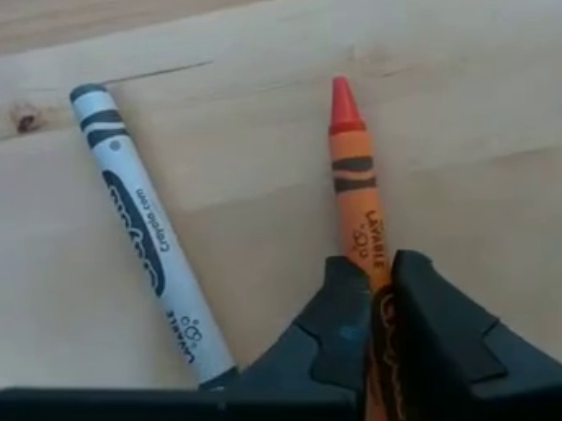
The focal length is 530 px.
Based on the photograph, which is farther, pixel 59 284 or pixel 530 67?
pixel 59 284

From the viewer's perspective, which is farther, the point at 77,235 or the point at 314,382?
the point at 77,235

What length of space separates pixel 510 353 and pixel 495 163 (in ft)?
0.111

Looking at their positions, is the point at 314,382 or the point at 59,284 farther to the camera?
the point at 59,284

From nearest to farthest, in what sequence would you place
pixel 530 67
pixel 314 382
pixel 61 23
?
pixel 314 382, pixel 530 67, pixel 61 23

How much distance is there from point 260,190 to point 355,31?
0.106ft

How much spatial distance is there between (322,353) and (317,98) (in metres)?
0.046

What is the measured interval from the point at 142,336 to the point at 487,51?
8.0 centimetres

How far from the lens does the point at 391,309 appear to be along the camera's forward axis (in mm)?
89

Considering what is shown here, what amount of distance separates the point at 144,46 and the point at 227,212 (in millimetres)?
35

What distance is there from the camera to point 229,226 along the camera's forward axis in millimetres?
96

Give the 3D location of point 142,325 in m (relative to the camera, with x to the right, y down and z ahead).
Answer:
(-0.025, 0.021, 0.101)

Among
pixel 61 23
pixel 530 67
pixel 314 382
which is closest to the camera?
pixel 314 382

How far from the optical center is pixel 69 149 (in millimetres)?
104

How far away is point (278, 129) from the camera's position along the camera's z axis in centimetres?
9.4

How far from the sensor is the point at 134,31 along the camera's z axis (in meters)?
0.101

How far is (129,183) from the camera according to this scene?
0.096 meters

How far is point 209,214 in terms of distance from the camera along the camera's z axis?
97 millimetres

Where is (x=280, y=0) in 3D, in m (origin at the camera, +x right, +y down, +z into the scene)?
(0.000, -0.038, 0.094)

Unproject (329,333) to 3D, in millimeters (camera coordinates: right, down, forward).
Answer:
(7, 17, 72)

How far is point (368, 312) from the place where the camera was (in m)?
0.079

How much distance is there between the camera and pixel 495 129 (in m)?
0.085

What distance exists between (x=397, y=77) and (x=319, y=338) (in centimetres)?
4.7
